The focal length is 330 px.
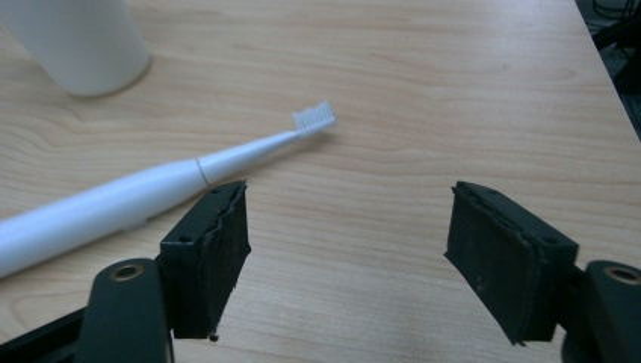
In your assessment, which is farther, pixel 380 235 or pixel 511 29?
pixel 511 29

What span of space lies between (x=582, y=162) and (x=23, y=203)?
1.035ft

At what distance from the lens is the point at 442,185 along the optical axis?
175mm

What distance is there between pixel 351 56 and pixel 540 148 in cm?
14.4

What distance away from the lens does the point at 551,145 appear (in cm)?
18.5

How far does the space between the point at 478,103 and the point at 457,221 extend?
5.69 inches

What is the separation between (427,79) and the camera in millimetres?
229

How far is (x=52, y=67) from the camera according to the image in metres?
0.225

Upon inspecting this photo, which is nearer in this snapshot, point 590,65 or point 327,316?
point 327,316

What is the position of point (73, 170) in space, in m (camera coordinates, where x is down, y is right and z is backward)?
(-0.007, -0.153, -0.202)

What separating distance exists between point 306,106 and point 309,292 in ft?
0.411

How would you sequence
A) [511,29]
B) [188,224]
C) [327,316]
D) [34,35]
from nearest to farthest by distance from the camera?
1. [188,224]
2. [327,316]
3. [34,35]
4. [511,29]

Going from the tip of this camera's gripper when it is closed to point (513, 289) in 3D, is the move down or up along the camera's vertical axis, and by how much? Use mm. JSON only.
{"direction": "down", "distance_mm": 17}

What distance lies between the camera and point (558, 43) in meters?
0.245

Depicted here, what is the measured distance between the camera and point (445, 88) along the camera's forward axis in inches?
8.75

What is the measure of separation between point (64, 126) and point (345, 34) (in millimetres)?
223

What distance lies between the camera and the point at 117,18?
0.737ft

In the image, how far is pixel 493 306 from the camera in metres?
0.080

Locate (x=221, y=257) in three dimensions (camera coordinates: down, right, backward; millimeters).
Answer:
(18, -23, -77)

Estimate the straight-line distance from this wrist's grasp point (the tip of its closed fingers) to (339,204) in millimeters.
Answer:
60

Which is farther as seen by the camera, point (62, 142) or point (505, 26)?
point (505, 26)

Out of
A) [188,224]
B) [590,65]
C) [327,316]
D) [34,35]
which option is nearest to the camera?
[188,224]

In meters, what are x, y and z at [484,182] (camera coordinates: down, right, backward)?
(0.001, 0.088, -0.175)

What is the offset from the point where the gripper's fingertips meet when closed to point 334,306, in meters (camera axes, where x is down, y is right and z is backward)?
(0.047, -0.002, -0.029)

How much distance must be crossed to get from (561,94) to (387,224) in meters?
0.152

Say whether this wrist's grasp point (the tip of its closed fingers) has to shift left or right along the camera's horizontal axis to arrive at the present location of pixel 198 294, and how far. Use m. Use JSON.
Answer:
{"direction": "left", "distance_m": 0.034}

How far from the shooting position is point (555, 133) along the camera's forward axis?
0.191 m
